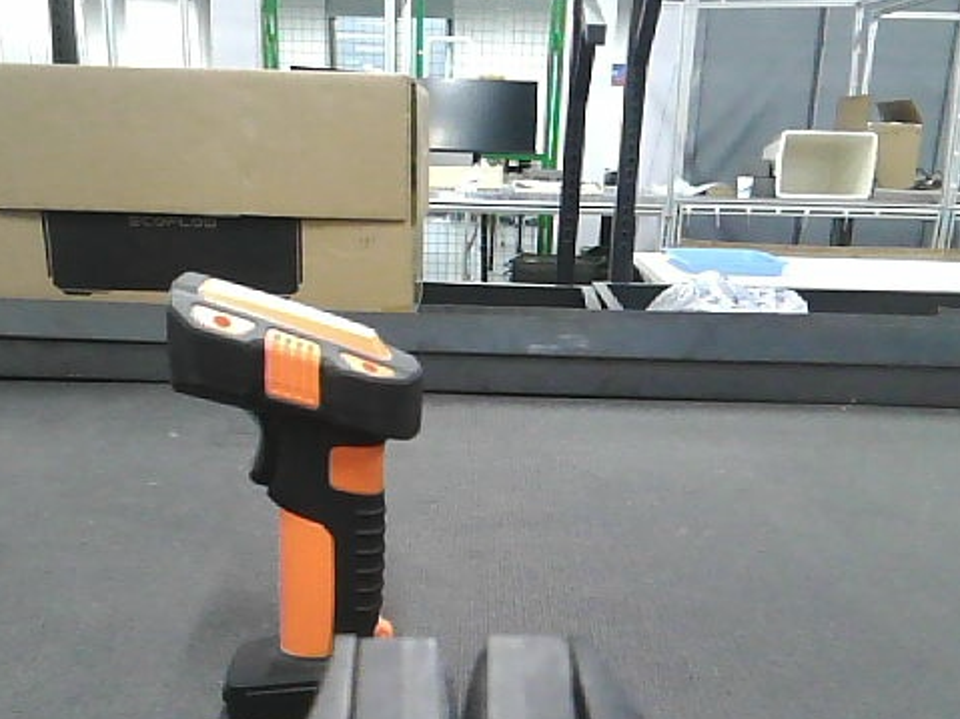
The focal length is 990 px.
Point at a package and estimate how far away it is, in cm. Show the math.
Pixel: (75, 181)
Edges: (159, 301), (166, 71)
Span in the image = √((166 - 159)² + (301 - 71)²) = 230 px
Physical span ≈ 22.3 cm
Depth = focal length · physical span / span in the image = 990 · 22.3 / 230 = 96.0 cm
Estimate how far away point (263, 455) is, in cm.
41.1
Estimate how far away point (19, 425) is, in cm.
86.5
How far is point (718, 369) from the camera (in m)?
0.97
